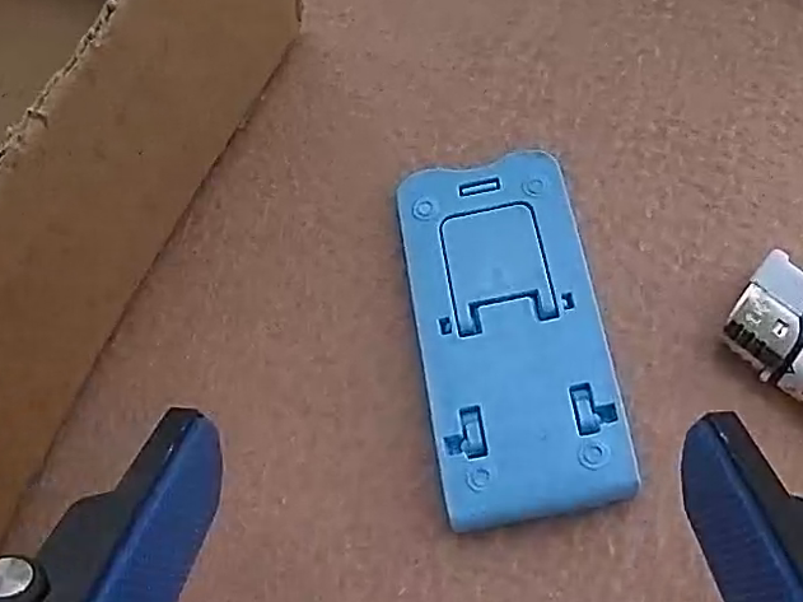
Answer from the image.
**If the camera turned toward the patterned lighter and badly overshot, from which edge of the view would the patterned lighter leave, right or left?**
Left.

**Turning the camera which way, right or left, would fail to move the patterned lighter toward the centre of the frame?**
Left.

